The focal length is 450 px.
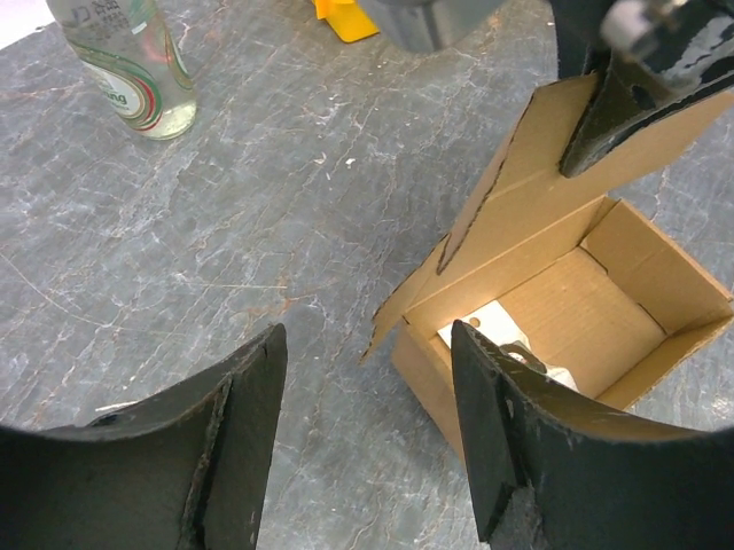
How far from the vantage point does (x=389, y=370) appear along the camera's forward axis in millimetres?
297

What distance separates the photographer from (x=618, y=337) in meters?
0.302

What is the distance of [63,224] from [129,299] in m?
0.093

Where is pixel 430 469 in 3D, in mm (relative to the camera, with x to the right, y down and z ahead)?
(34, 117, 270)

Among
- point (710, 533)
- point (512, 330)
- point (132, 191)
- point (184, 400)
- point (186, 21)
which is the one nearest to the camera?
point (710, 533)

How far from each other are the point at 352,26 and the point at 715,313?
37.5cm

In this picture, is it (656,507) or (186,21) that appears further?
(186,21)

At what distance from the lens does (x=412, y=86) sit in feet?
1.351

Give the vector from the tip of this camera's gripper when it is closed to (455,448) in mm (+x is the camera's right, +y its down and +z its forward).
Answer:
(50, 82, 113)

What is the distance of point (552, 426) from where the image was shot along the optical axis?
0.067 m

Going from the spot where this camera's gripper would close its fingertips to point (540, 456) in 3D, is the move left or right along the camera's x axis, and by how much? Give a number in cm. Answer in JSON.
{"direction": "right", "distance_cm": 2.8}

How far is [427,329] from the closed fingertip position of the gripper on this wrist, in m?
0.131

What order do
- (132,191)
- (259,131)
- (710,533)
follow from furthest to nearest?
(259,131) → (132,191) → (710,533)

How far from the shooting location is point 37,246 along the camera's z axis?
0.338m

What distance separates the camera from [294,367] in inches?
11.73

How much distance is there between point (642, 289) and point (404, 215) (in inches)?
6.90

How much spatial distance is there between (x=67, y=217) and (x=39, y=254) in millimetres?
36

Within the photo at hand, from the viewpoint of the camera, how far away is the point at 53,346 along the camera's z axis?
304 mm

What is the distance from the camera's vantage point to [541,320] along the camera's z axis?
0.304m

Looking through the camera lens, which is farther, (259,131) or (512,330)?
(259,131)

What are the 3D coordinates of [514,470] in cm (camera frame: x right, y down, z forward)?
(2.5, 3.5, 8.1)

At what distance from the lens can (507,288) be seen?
0.304 m

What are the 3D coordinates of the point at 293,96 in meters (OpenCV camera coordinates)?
(-0.074, -0.163, 0.406)

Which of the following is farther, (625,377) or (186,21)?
(186,21)

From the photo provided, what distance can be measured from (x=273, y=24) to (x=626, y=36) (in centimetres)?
45.7

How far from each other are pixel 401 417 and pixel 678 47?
0.819 ft

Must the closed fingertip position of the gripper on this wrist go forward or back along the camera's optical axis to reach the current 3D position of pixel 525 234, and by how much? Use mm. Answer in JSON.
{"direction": "forward", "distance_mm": 79}
